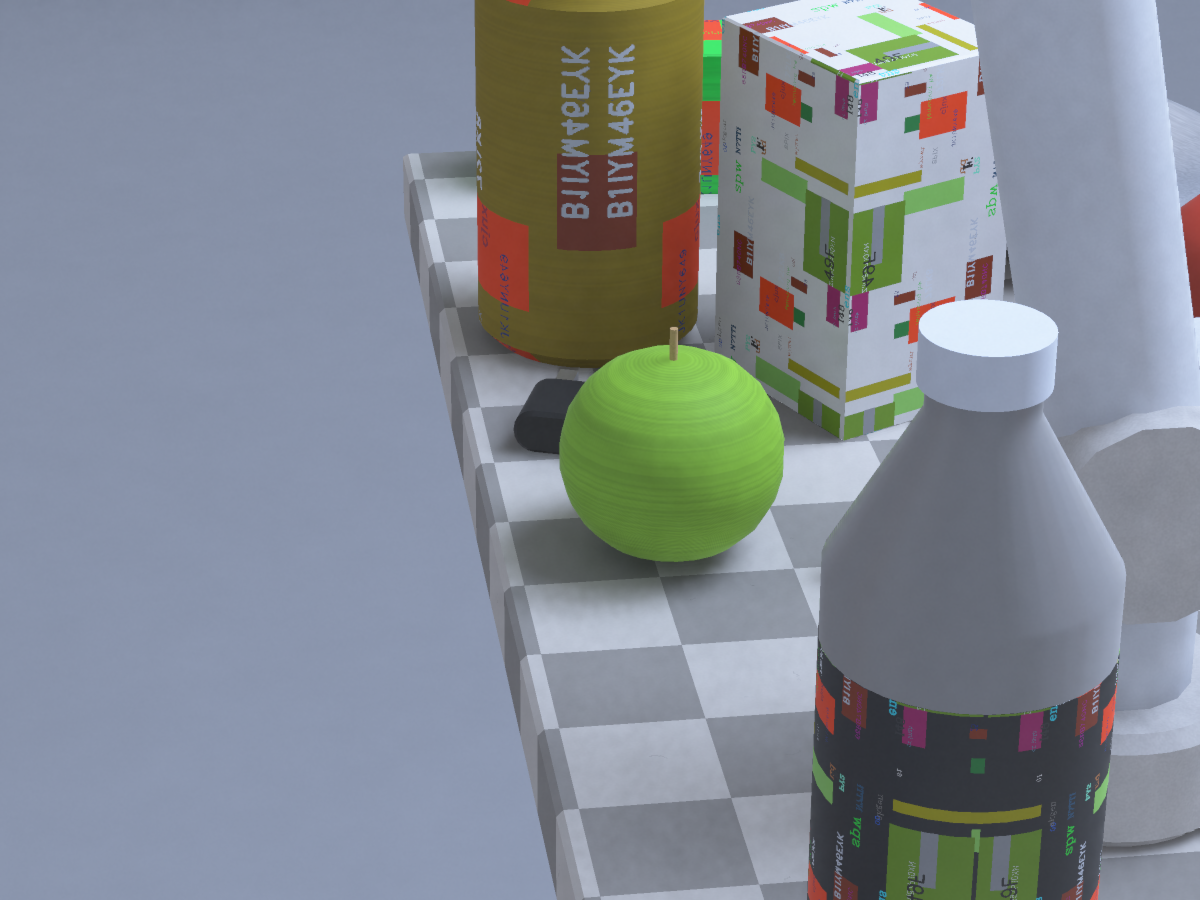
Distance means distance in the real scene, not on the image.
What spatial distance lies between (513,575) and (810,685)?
0.11m

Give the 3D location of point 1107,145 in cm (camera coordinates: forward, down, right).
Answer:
(78.3, -7.4, 12.3)

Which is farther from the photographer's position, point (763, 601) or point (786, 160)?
point (786, 160)

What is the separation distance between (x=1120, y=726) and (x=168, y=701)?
151.6 cm

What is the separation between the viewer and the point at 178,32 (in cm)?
356.9

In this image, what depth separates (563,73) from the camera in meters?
1.07

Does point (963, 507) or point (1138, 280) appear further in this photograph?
point (1138, 280)

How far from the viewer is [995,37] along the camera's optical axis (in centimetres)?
78.0

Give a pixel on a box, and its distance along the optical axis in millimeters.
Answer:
(850, 200), 1040 millimeters

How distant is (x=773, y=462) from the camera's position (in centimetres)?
98.2

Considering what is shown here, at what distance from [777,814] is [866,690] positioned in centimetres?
16.9

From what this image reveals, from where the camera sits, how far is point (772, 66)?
3.471ft

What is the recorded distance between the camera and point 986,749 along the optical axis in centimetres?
70.7

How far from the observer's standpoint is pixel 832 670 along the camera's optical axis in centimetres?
72.3

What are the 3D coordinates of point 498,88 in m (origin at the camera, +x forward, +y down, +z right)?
(1.091, -0.122, -0.034)

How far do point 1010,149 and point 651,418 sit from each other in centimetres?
20.3

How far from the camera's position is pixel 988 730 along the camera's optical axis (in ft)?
2.31

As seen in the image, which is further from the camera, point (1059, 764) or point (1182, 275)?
point (1182, 275)
